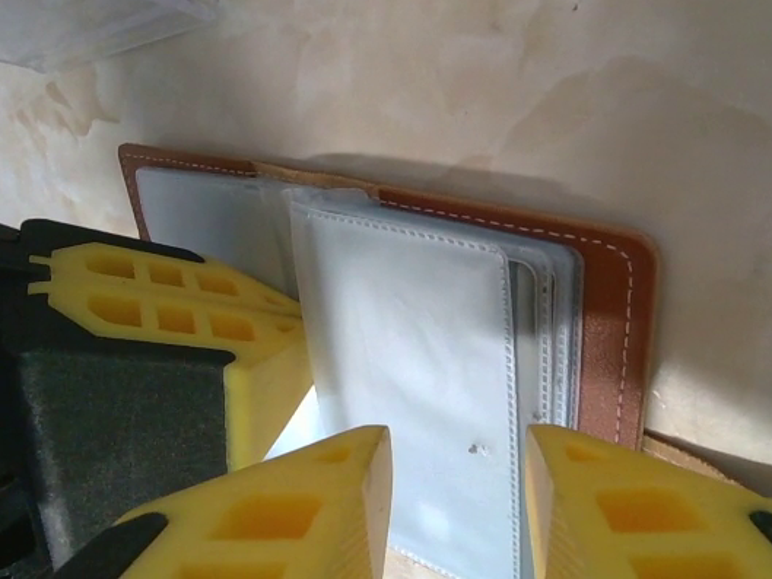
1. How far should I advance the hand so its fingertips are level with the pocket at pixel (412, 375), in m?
0.031
